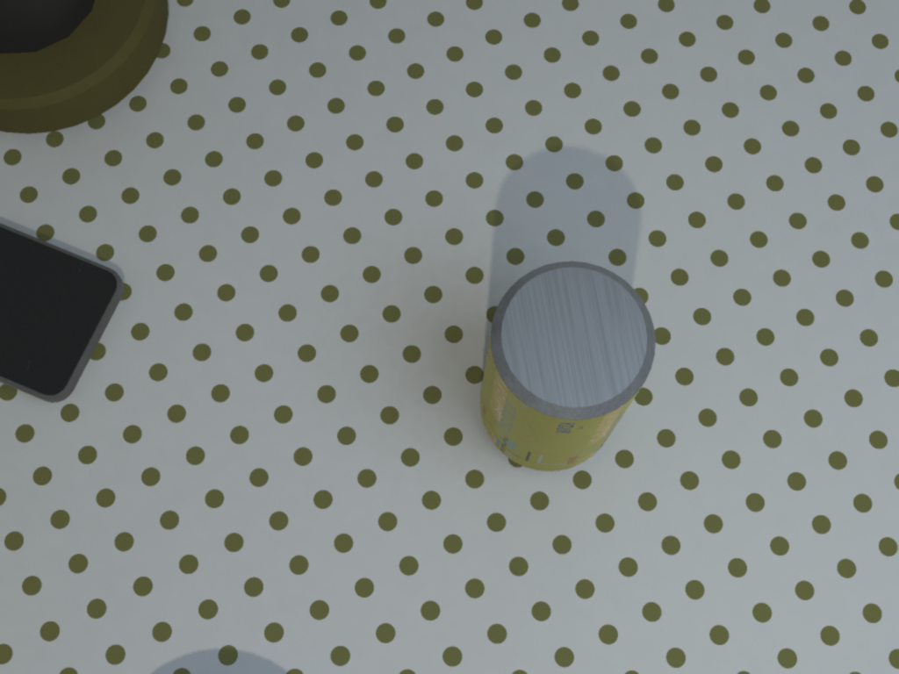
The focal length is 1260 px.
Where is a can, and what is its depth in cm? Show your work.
Position in the image: (564, 363)
Endpoints: (492, 320), (626, 408)
Size in the image = √((626 − 492)² + (408 − 320)²) = 160 px
Real size ≈ 6.3 cm
Distance from the camera = focal length × real size ÷ size in the image = 1260 × 6.3 ÷ 160 = 49.6 cm
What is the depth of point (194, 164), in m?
0.650
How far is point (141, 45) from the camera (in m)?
0.639
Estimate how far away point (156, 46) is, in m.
0.658
